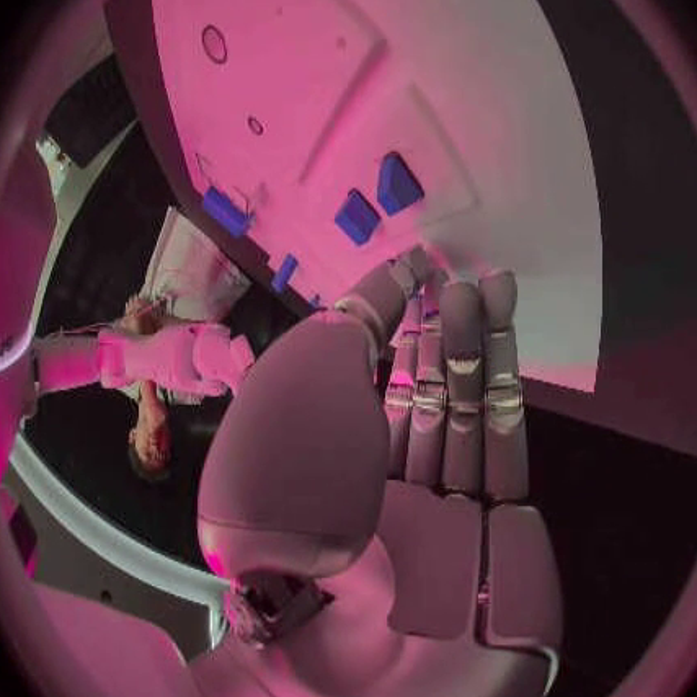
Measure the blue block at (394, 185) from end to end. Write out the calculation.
True span ≈ 2.0 cm
Endpoints: (380, 164), (407, 205)
Span in the image = √((407 − 380)² + (205 − 164)²) = 49 px
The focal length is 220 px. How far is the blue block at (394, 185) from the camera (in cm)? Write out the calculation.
Depth = focal length × true span / span in the image = 220 × 2.0 / 49 = 9.0 cm
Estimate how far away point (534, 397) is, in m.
0.204
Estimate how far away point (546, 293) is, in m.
0.099
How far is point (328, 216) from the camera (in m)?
0.154
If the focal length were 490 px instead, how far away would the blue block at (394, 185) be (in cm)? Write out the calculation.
Depth = focal length × true span / span in the image = 490 × 2.0 / 49 = 20.0 cm
